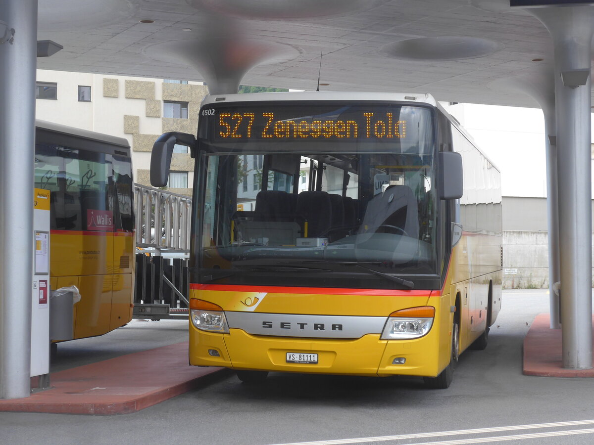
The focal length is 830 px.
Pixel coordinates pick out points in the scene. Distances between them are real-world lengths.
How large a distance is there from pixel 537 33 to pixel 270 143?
8.17 meters

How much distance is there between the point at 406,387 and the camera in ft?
32.8

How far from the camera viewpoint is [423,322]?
8.15m

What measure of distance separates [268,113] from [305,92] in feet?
1.59

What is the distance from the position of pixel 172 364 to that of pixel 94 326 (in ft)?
5.62

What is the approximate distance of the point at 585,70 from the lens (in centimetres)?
1123

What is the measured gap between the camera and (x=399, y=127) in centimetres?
839

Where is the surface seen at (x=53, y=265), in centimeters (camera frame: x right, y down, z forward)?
(-333, 59, 1138)

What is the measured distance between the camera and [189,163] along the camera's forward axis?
5175 cm

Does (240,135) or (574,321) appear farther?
(574,321)

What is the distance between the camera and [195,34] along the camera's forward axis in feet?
49.3

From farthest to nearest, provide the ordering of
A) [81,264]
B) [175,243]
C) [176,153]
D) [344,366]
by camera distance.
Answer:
[176,153] → [175,243] → [81,264] → [344,366]

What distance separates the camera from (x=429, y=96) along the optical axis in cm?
857

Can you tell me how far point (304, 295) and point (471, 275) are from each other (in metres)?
4.18

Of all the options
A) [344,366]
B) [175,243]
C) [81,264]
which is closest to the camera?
[344,366]

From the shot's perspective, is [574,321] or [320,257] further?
[574,321]

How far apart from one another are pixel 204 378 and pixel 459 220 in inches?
144

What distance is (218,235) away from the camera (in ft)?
28.0

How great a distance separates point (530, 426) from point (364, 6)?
25.9 ft

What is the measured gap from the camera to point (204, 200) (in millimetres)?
8648

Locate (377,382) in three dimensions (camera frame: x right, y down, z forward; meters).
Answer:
(1.00, 2.01, 10.38)

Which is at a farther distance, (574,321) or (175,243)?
(175,243)

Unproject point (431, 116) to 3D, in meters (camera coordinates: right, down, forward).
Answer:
(1.37, -1.08, 8.45)
